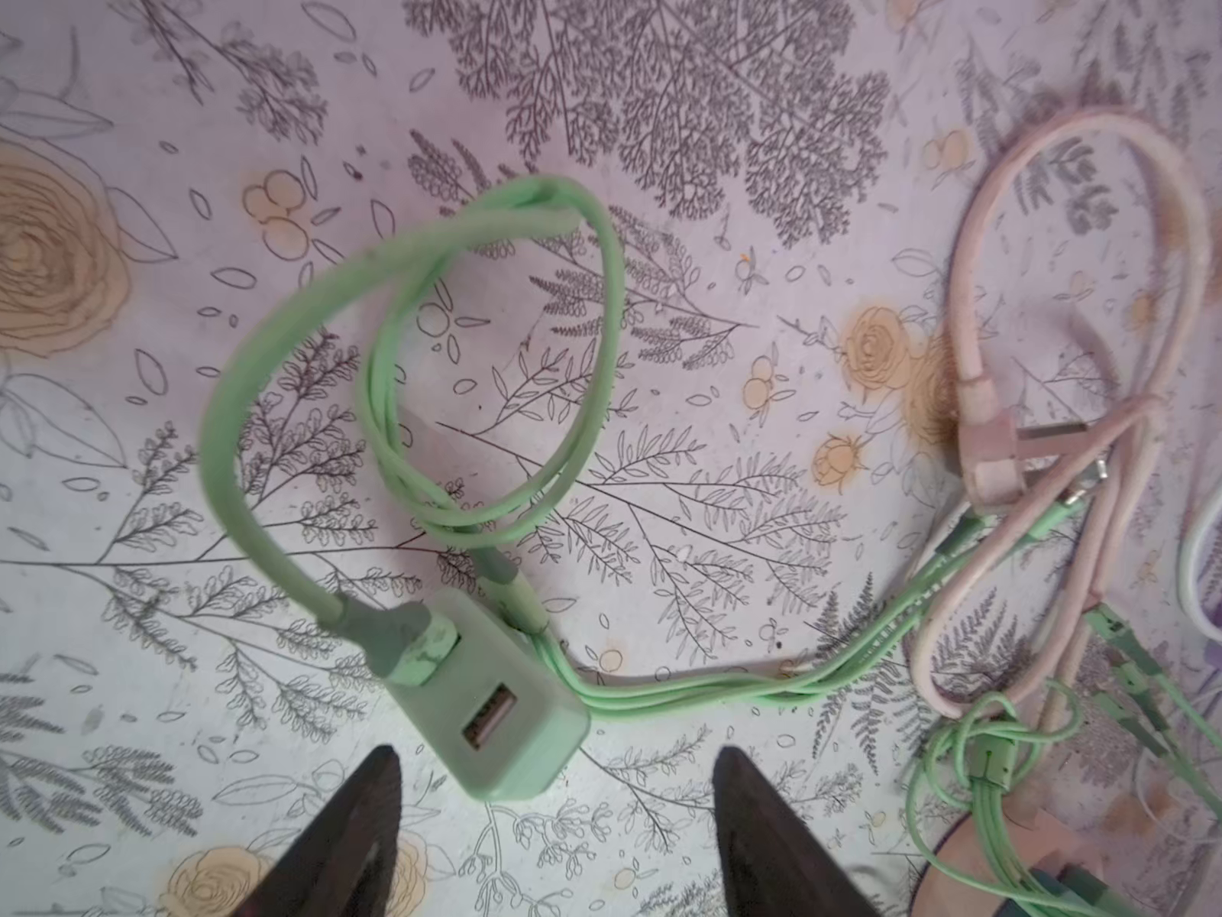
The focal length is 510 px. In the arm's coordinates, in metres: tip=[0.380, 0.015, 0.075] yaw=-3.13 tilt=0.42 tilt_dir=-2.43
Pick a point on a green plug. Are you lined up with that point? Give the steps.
Green plug: pixel (507, 715)
Spot straight below the gripper: (526, 706)
Gap right in the picture: about -0.004 m
Gap up in the picture: about -0.002 m
Picture right, in the arm's axes = (cos(yaw), sin(yaw)) = (cos(-3.13), sin(-3.13)) = (-1.000, -0.012)
Picture up, in the arm's axes = (-sin(yaw), cos(yaw)) = (0.012, -1.000)
Move = gap right * picture right + gap up * picture up = -0.004 * (-1.000, -0.012) + (-0.002) * (0.012, -1.000) = (0.004, 0.002) m
New position = tip + move = (0.380, 0.015) + (0.004, 0.002) = (0.384, 0.017) m
Length of the move = sqrt(0.004^2 + 0.002^2) = 0.004 m
Lined up (within 0.02 m)? 0.004 < 0.02, so yes
